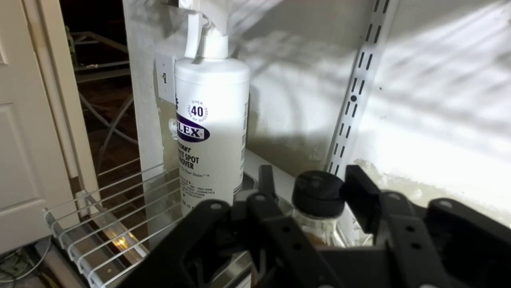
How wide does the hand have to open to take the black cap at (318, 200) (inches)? 1.0 in
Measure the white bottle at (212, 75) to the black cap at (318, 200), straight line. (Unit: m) 0.171 m
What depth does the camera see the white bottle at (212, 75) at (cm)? 27.7 cm
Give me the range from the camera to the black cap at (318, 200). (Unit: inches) 6.2 in
